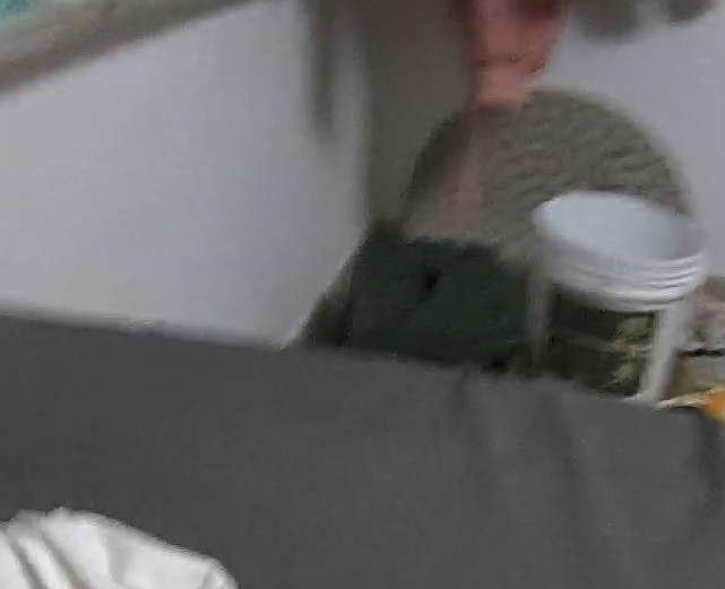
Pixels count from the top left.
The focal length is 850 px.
the surface at (x=153, y=355)-to-surface at (x=569, y=184) depth gap - 1.03 m
camera range to the surface at (x=691, y=57) - 1.32 m
the surface at (x=711, y=84) camera depth - 1.33 m
line length the surface at (x=711, y=84) to the surface at (x=583, y=309) - 0.53 m
the surface at (x=601, y=123)/the surface at (x=583, y=309) closer to camera - the surface at (x=583, y=309)
distance from the surface at (x=601, y=123) to the surface at (x=153, y=355) - 1.15 m
depth at the surface at (x=642, y=18) - 1.31 m
distance the surface at (x=642, y=18) to the surface at (x=569, y=184) - 0.33 m
